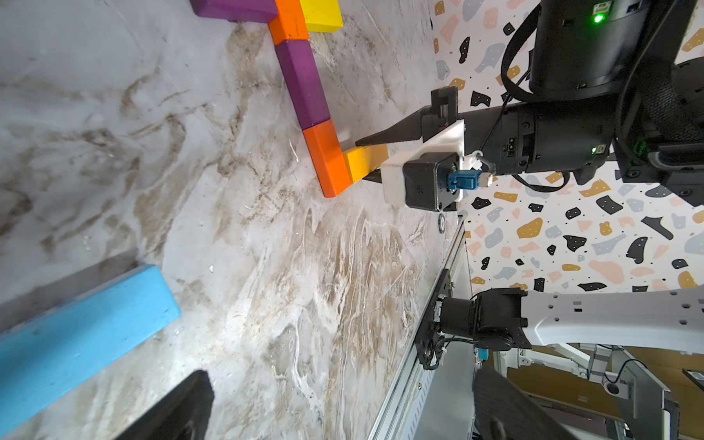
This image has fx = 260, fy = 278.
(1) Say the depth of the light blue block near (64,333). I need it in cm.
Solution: Around 9.7 cm.
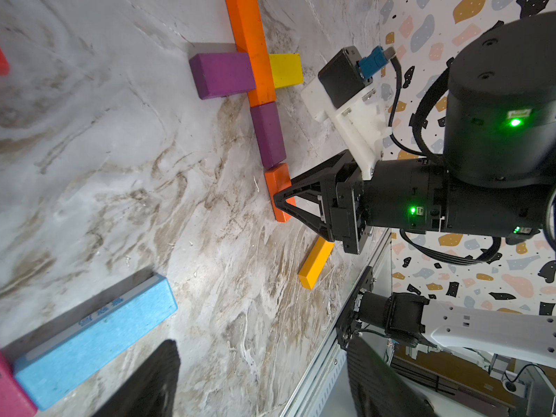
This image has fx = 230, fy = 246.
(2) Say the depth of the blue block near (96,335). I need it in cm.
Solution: Around 13.4 cm.
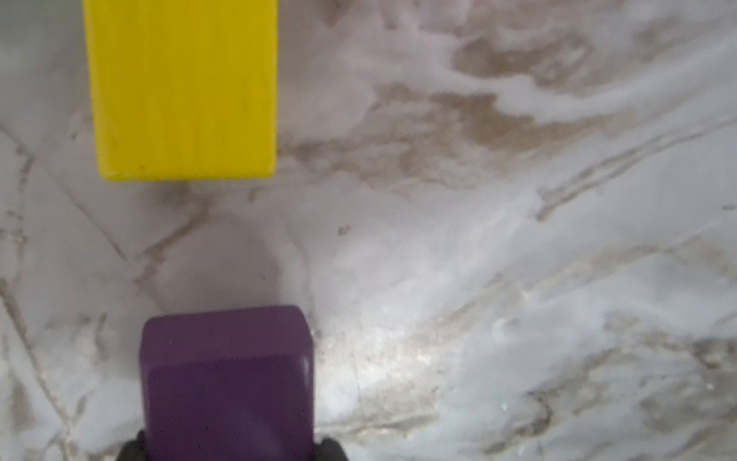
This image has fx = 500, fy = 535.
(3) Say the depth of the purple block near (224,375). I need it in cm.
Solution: Around 8.3 cm.
